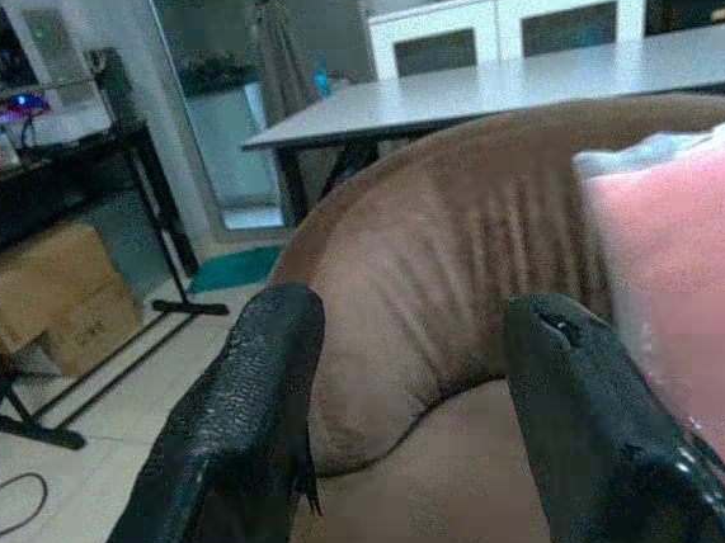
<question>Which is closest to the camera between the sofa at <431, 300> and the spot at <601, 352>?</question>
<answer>The spot at <601, 352> is closest.</answer>
